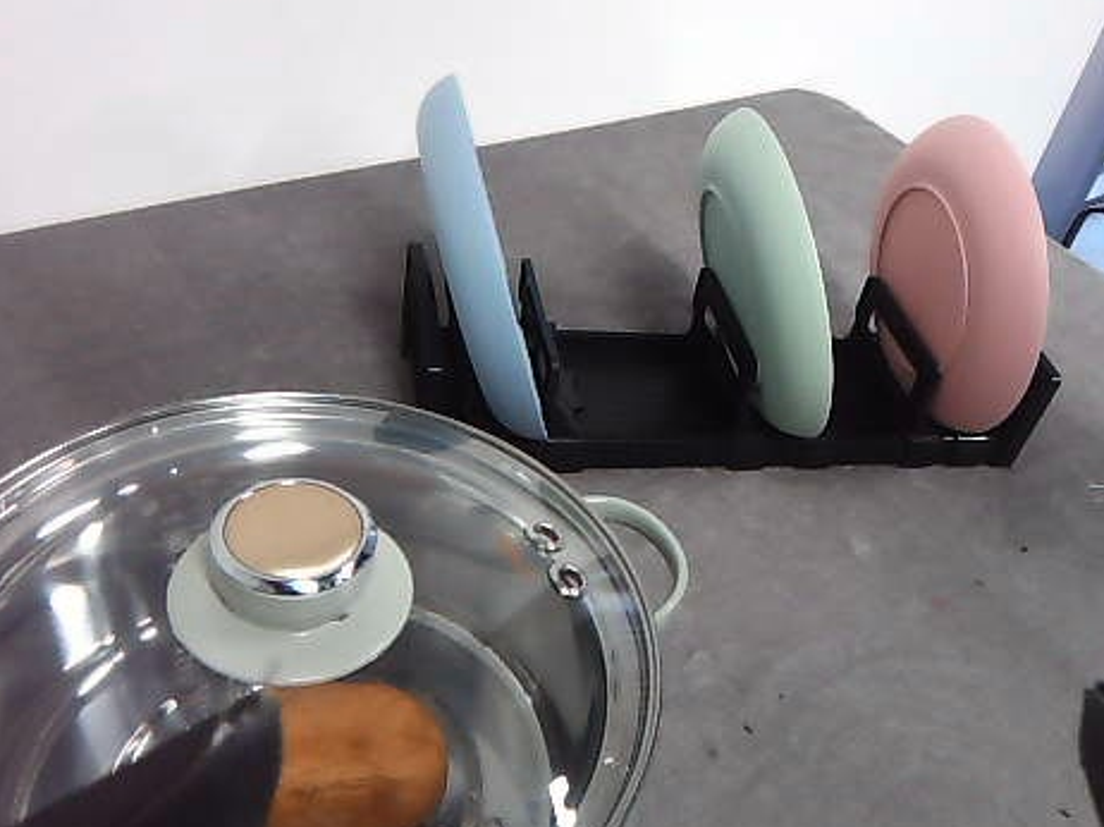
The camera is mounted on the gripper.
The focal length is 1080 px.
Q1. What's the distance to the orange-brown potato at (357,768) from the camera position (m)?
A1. roughly 0.374 metres

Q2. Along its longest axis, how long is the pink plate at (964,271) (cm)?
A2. roughly 18.7 centimetres

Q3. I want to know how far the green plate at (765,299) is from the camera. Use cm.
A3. roughly 59.8 centimetres

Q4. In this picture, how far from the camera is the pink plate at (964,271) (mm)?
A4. roughly 644 millimetres

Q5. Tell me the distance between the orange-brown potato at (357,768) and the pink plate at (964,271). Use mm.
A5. roughly 443 millimetres

